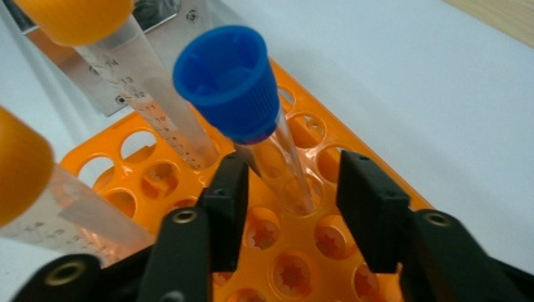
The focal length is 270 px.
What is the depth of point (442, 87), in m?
0.20
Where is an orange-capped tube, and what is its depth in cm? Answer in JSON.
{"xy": [77, 22], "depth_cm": 5.6}
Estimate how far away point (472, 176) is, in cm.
16.6
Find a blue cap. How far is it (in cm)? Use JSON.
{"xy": [223, 77], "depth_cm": 5.2}
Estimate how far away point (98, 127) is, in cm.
19.6
